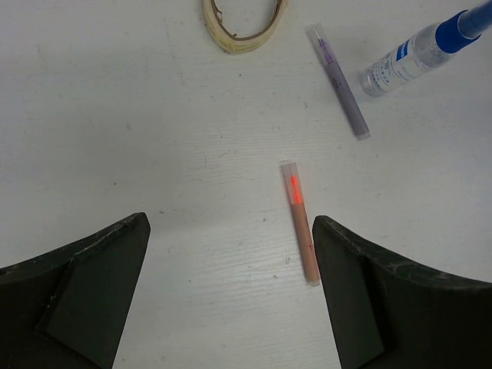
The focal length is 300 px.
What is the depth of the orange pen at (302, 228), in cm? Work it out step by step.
True size ≈ 12.0 cm
Edges: (288, 164), (315, 285)
Size in pixels = sqrt((315 - 288)^2 + (285 - 164)^2) = 124 px
Distance from the camera = focal length * true size / size in pixels = 300 * 12.0 / 124 = 29.0 cm
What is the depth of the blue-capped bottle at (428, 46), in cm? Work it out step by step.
True size ≈ 3.0 cm
Edges: (419, 32), (441, 65)
Size in pixels = sqrt((441 - 419)^2 + (65 - 32)^2) = 40 px
Distance from the camera = focal length * true size / size in pixels = 300 * 3.0 / 40 = 22.5 cm
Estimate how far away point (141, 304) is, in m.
0.268
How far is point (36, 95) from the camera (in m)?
0.256
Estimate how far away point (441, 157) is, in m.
0.316
